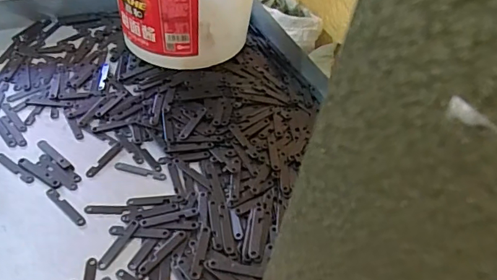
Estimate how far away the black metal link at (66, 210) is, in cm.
42.9
